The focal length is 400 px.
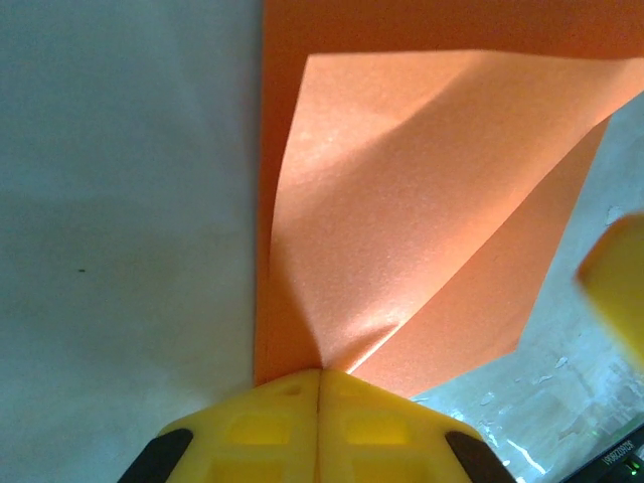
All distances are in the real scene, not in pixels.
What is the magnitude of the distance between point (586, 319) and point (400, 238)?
12.6 centimetres

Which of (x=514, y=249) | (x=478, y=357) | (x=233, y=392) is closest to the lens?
(x=233, y=392)

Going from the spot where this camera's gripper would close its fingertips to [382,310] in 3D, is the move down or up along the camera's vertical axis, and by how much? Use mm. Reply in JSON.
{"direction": "up", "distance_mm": 19}

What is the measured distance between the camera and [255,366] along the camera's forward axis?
8.0 cm

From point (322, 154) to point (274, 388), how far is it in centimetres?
4.7

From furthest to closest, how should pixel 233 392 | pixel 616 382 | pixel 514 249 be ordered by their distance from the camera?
pixel 616 382
pixel 514 249
pixel 233 392

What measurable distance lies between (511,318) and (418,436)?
81mm

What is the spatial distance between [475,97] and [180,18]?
0.053 m

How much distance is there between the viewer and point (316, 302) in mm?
79

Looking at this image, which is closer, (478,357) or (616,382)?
(478,357)

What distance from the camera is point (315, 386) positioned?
80 mm

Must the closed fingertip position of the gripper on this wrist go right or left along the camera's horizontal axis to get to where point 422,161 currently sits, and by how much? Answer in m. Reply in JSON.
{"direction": "right", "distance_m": 0.020}

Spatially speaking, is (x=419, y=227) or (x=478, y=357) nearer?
(x=419, y=227)

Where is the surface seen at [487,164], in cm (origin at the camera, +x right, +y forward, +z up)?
(3.7, 8.5, 1.7)

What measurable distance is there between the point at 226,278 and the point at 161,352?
0.017 m

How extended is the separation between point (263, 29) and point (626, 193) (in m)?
0.133

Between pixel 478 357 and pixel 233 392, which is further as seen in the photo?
pixel 478 357

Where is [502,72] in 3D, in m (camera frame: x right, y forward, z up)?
(0.036, 0.075, 0.033)

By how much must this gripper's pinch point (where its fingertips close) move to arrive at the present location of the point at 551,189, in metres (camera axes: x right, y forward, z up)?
(0.062, 0.011, 0.049)

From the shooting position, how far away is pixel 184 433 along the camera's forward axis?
0.063m

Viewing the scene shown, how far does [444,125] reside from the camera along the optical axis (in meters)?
0.074

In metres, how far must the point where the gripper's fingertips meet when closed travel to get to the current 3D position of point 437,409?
0.059

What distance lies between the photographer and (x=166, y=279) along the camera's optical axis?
0.063 m

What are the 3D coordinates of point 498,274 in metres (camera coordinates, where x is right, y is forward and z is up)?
(0.051, 0.111, -0.008)

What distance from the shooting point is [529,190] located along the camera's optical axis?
0.099 metres

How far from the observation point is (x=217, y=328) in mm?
72

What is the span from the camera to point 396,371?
0.107m
